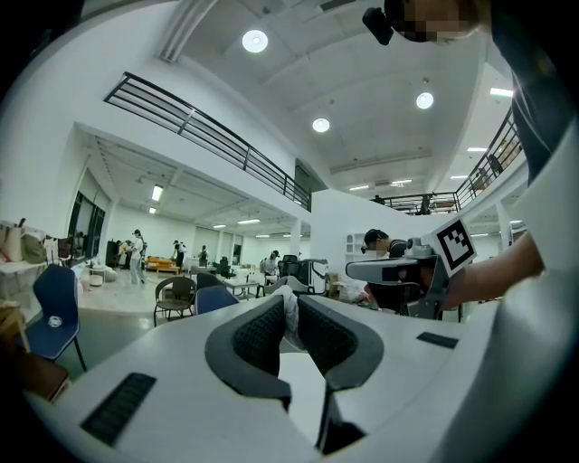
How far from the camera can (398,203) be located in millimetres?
5486

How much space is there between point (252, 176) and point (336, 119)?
4.565 metres

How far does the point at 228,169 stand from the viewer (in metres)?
2.676

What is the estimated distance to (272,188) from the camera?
12.667 ft

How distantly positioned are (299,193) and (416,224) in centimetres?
438.4

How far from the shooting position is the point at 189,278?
1.745 meters

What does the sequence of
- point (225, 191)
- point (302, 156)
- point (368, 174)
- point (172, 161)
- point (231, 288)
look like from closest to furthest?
point (172, 161) < point (231, 288) < point (225, 191) < point (302, 156) < point (368, 174)

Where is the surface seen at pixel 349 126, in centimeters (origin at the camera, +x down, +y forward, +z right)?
(-442.4, 484.5, 258.8)

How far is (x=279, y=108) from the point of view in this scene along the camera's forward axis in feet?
13.459

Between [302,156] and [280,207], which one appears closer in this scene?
[280,207]

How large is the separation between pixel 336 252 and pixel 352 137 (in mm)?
5368

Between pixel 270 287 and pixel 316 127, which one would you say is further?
pixel 316 127

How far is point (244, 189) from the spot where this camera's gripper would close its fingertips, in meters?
3.267

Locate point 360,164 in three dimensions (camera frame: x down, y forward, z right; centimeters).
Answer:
(-368.7, 695.9, 406.6)

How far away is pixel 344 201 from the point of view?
4870mm

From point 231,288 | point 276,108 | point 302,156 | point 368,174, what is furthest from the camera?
point 368,174

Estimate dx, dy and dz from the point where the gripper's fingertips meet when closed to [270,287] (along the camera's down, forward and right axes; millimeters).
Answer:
(947, 2073, -343)

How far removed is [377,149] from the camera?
5.741m

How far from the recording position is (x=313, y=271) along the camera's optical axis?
12.054 feet

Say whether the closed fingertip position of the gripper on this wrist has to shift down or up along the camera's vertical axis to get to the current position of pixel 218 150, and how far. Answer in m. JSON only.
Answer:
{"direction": "up", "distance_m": 1.839}

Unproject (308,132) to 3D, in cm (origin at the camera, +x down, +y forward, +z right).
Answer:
(-439.6, 550.9, 87.4)

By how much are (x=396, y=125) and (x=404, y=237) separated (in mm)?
4884

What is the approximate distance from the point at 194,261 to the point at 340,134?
950.6 centimetres

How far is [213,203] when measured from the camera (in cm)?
427.7

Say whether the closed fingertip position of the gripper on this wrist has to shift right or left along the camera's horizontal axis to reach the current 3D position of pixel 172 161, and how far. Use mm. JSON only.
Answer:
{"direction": "left", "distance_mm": 2024}

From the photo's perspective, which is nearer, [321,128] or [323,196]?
[321,128]

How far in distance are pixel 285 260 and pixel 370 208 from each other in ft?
11.107
